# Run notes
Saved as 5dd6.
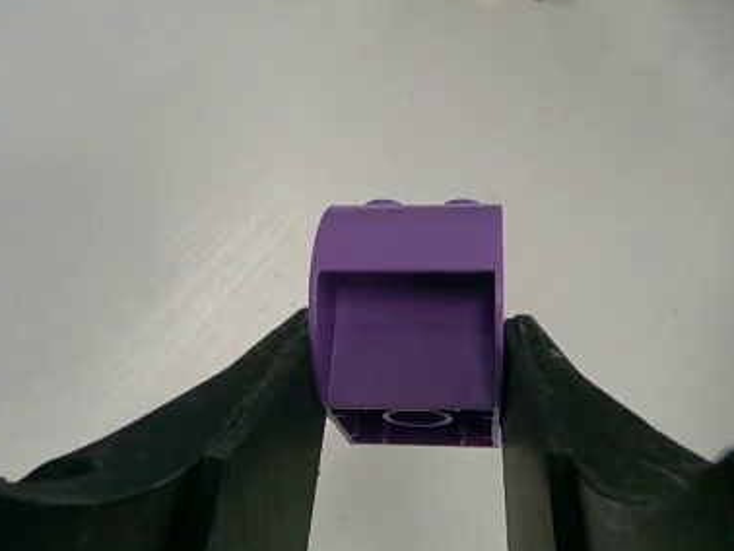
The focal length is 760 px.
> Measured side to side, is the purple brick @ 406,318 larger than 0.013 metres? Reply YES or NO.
YES
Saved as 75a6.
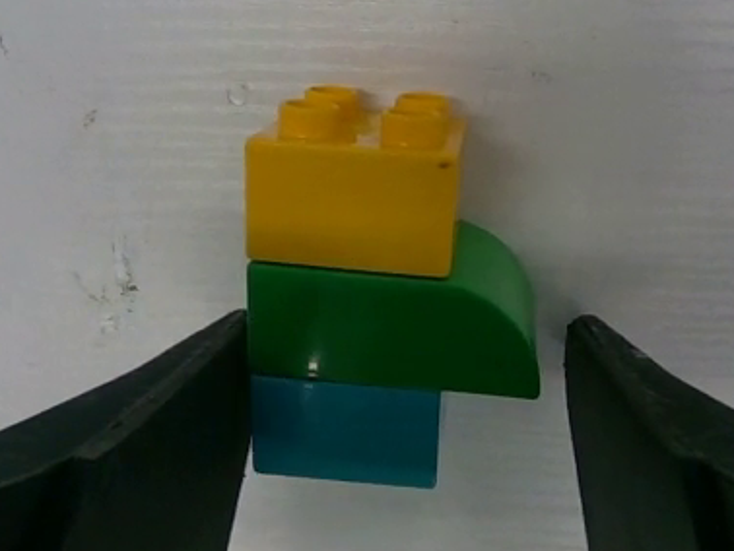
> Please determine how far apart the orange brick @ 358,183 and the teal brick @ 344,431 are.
Estimated: 0.043 metres.
